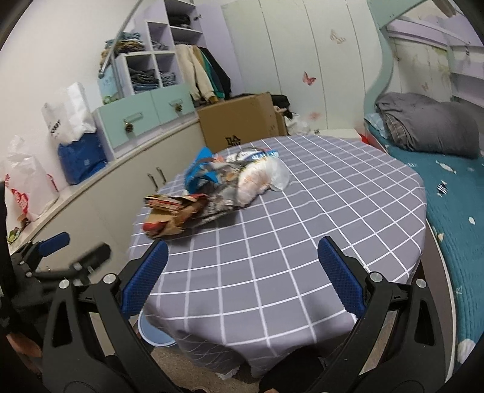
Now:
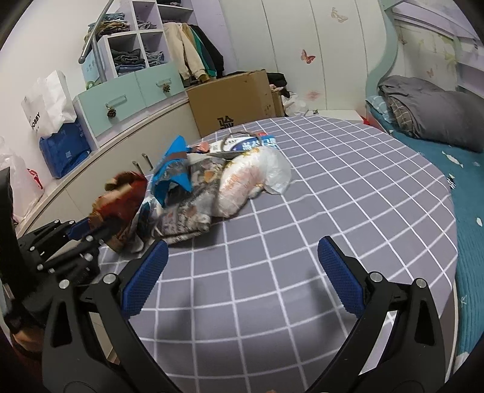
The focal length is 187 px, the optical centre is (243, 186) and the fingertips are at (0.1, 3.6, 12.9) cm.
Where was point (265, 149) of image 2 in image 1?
[270, 159]
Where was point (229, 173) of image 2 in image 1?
[245, 174]
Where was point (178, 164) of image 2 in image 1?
[208, 166]
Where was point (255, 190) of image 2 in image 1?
[263, 188]
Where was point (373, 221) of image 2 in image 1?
[363, 218]
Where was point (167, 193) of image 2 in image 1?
[196, 189]
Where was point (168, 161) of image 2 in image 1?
[199, 164]
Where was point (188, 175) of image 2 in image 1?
[215, 175]
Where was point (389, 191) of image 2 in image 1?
[378, 196]
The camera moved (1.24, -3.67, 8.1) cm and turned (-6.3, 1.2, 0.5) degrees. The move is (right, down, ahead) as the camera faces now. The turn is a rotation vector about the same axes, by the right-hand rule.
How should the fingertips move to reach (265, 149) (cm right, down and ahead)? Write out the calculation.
Same point in image 1: (270, 159)
Lens distortion: small
With the camera's turn undone = (270, 159) rotated by (6.3, -1.2, -0.5) degrees = (266, 137)
Parallax in y = 137 - 149 = -12 px
Pixels from centre = 137 - 186 = -49 px
Depth = (focal length × move down - pixels from centre × move ahead) / parallax = (187 × (-3.67) - (-49) × 8.1) / (-12) = (-686.29 - (-396.9)) / (-12) = -289.39 / (-12) = 24.1 cm
Right of the camera = (x - centre x) × depth / focal length = (265 - 243) × 24.1 / 187 = 2.8 cm
Down from the camera = (y - centre y) × depth / focal length = (149 - 186) × 24.1 / 187 = -4.8 cm
From the fingertips = (right, down, depth) - fingertips = (2.8, -4.8, 24.1) - (0.1, 3.6, 12.9) = (2.7, -8.4, 11.2) cm
Between the fingers? no
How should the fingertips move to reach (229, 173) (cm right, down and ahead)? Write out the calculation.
Same point in image 1: (245, 174)
Lens distortion: small
With the camera's turn undone = (245, 174) rotated by (6.3, -1.2, -0.5) degrees = (241, 153)
Parallax in y = 153 - 173 = -20 px
Pixels from centre = 153 - 186 = -33 px
Depth = (focal length × move down - pixels from centre × move ahead) / parallax = (187 × (-3.67) - (-33) × 8.1) / (-20) = (-686.29 - (-267.3)) / (-20) = -418.99 / (-20) = 20.9 cm
Right of the camera = (x - centre x) × depth / focal length = (229 - 243) × 20.9 / 187 = -1.6 cm
Down from the camera = (y - centre y) × depth / focal length = (173 - 186) × 20.9 / 187 = -1.5 cm
From the fingertips = (right, down, depth) - fingertips = (-1.6, -1.5, 20.9) - (0.1, 3.6, 12.9) = (-1.7, -5.1, 8.0) cm
Between the fingers? no
